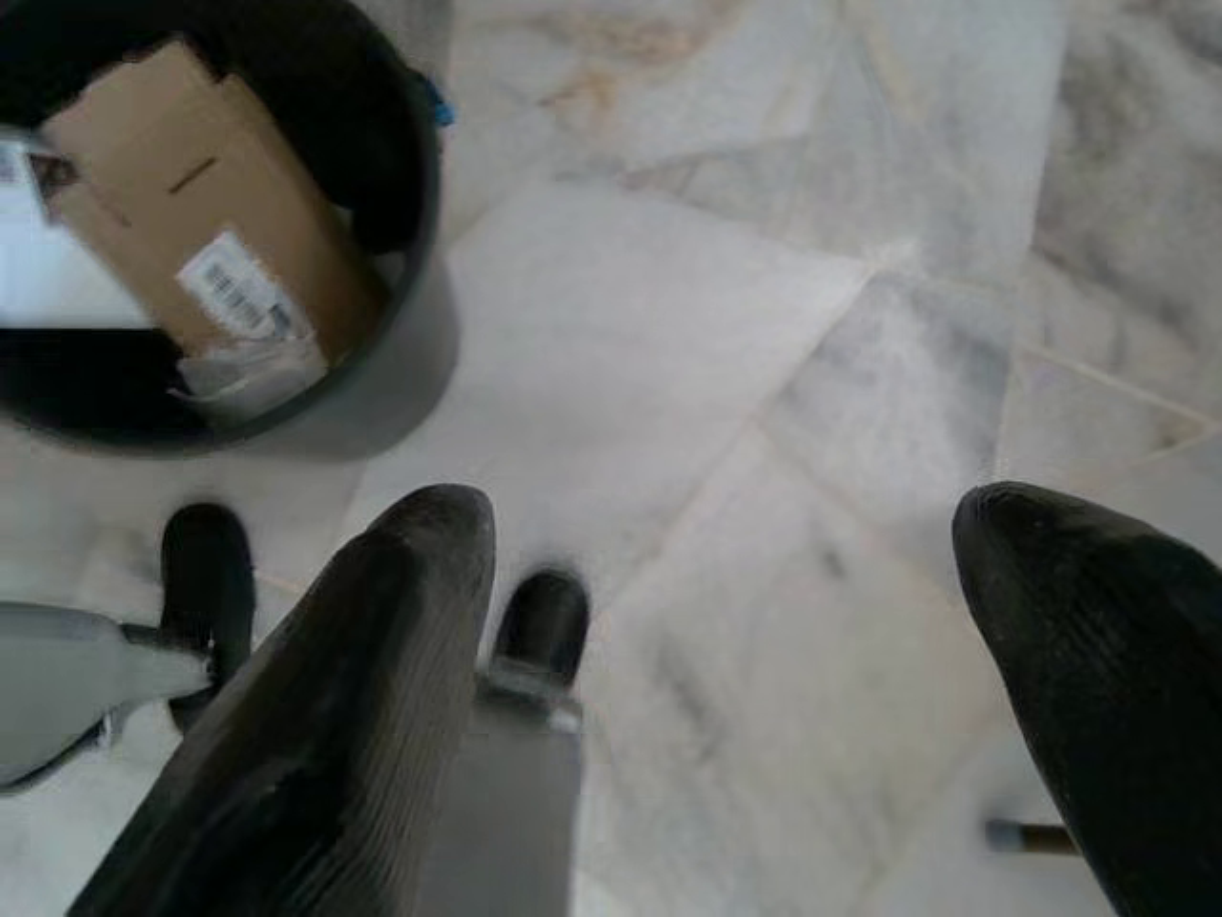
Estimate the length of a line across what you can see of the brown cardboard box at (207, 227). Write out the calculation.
Physical size ≈ 14.4 cm
Edges: (134, 291), (293, 153)
Size in pixels = √((293 - 134)² + (291 - 153)²) = 211 px
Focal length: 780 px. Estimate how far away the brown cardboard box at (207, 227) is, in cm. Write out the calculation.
Depth = focal length · physical size / size in pixels = 780 · 14.4 / 211 = 53.2 cm
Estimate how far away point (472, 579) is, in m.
0.091
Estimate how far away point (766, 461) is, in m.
0.700
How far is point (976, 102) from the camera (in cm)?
75.1
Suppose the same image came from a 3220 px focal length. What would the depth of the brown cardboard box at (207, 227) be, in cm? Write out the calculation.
Depth = focal length · physical size / size in pixels = 3220 · 14.4 / 211 = 219.8 cm
